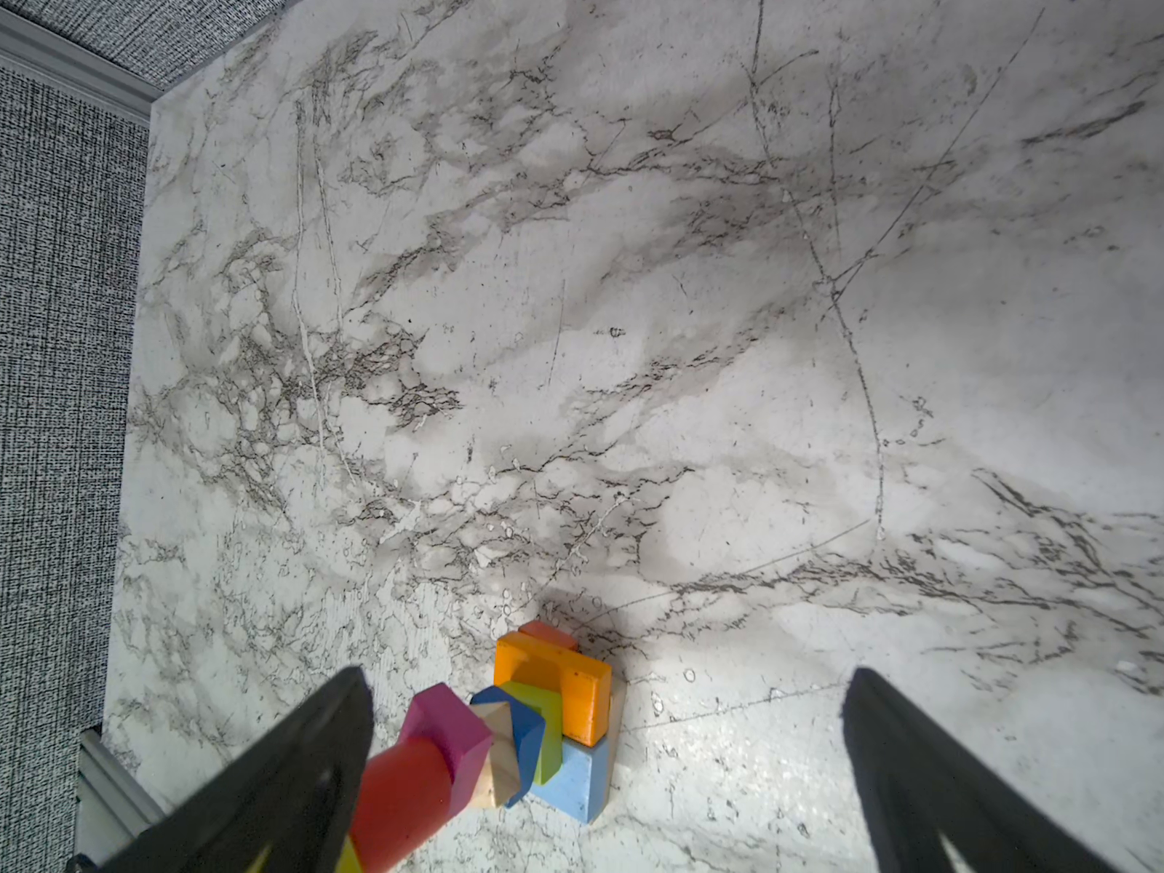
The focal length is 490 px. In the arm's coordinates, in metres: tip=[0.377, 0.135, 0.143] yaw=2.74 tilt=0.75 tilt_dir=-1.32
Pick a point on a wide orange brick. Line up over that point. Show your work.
Wide orange brick: at (559, 681)
Spot straight below the gripper: (756, 576)
Gap right in the image: about -0.082 m
Gap up in the image: about -0.045 m
Image right, in the arm's axes = (cos(yaw), sin(yaw)) = (cos(2.74), sin(2.74)) = (-0.920, 0.391)
Image up, in the arm's axes = (-sin(yaw), cos(yaw)) = (-0.391, -0.920)
Move = gap right * image right + gap up * image up = -0.082 * (-0.920, 0.391) + (-0.045) * (-0.391, -0.920) = (0.093, 0.009) m
Target = tip + move = (0.377, 0.135) + (0.093, 0.009) = (0.470, 0.144) m
Length of the move = sqrt(0.093^2 + 0.009^2) = 0.093 m
Lined up before moving (within 0.02 m)? 0.093 >= 0.02, so no
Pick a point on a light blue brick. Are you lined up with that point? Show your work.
Light blue brick: at (573, 779)
Spot straight below the gripper: (756, 576)
Gap right in the image: about -0.075 m
Gap up in the image: about -0.082 m
Image right, in the arm's axes = (cos(yaw), sin(yaw)) = (cos(2.74), sin(2.74)) = (-0.920, 0.391)
Image up, in the arm's axes = (-sin(yaw), cos(yaw)) = (-0.391, -0.920)
Move = gap right * image right + gap up * image up = -0.075 * (-0.920, 0.391) + (-0.082) * (-0.391, -0.920) = (0.101, 0.046) m
Target = tip + move = (0.377, 0.135) + (0.101, 0.046) = (0.478, 0.181) m
Length of the move = sqrt(0.101^2 + 0.046^2) = 0.111 m
Lined up (within 0.02 m)? 0.111 >= 0.02, so no
